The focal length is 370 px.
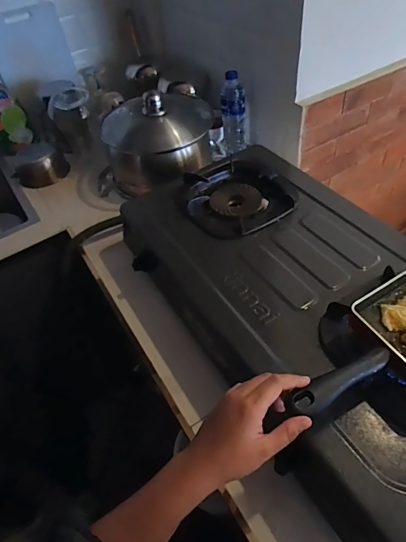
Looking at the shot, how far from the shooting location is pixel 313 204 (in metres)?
0.713

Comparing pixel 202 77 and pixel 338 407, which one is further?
pixel 202 77

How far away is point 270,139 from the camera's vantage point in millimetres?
1006

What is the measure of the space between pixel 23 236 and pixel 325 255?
2.469 ft

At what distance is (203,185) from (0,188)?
0.811m

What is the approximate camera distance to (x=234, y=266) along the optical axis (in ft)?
1.991

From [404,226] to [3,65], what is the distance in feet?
5.218

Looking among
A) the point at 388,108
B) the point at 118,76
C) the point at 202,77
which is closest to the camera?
the point at 388,108

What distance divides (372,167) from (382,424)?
0.978m

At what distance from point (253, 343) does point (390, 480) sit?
21.9cm

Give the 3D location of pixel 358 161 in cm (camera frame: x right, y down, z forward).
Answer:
(48.5, -34.1, 113.2)

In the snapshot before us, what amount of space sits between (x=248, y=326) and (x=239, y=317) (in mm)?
22

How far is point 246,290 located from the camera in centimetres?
58.7

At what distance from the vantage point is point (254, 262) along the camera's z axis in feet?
2.015

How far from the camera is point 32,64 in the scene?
1182 mm

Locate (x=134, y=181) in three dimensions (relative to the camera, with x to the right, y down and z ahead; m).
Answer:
(-0.182, -0.240, 0.991)

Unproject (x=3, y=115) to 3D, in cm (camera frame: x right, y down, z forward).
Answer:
(-62.4, -48.7, 116.0)

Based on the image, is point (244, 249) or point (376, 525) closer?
point (376, 525)

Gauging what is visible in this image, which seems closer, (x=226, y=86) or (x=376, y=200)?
(x=226, y=86)

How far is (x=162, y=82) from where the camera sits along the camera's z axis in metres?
1.115

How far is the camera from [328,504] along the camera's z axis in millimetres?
436

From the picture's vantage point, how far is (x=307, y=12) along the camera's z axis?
752mm

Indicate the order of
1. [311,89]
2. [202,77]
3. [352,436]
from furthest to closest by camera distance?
[202,77], [311,89], [352,436]
